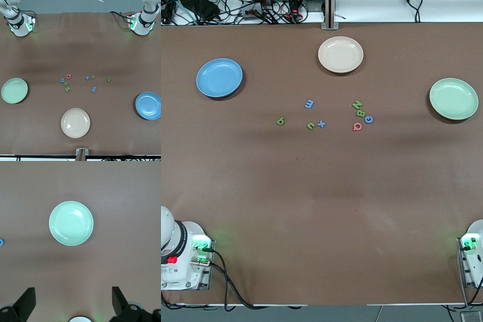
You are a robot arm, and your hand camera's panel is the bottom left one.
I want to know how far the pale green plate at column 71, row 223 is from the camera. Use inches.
~23.6 inches.
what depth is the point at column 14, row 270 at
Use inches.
~26.1 inches.
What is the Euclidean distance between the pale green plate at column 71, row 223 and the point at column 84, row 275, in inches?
~10.6 inches.
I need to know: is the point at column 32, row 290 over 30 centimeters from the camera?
No.
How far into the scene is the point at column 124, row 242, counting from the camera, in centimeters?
~61.1 centimeters.
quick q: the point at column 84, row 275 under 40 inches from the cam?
Yes.
